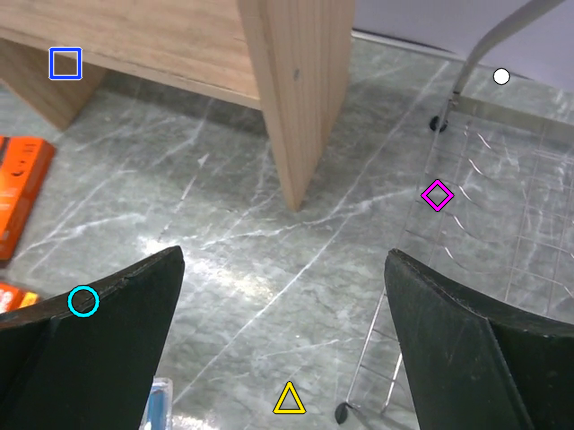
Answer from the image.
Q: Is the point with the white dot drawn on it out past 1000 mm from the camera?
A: no
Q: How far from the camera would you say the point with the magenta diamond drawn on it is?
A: The camera is 454 mm from the point with the magenta diamond drawn on it.
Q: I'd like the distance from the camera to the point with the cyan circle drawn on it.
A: 87 mm, roughly.
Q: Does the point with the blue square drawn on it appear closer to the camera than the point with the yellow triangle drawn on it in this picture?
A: no
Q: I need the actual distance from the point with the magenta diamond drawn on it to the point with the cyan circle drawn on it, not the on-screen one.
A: Best guess: 439 mm.
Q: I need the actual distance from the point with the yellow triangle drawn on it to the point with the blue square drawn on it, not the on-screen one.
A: 541 mm or so.
